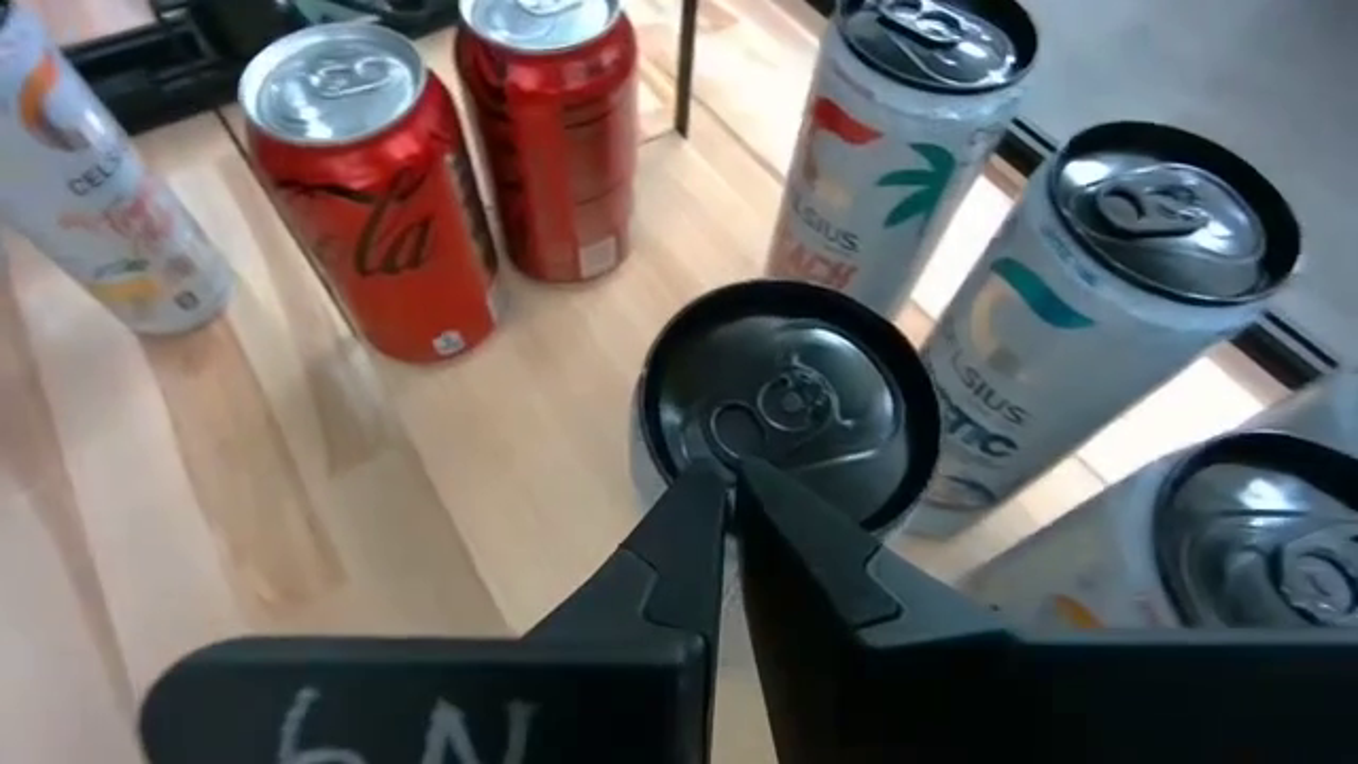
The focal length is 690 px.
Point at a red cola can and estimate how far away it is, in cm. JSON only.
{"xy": [361, 155], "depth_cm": 20.0}
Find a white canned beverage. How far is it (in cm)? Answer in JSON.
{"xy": [926, 62], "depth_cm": 17.6}
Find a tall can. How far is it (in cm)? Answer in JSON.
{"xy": [88, 202], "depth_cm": 28.0}
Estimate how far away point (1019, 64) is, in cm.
17.6
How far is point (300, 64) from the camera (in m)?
0.210
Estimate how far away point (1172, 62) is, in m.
1.884
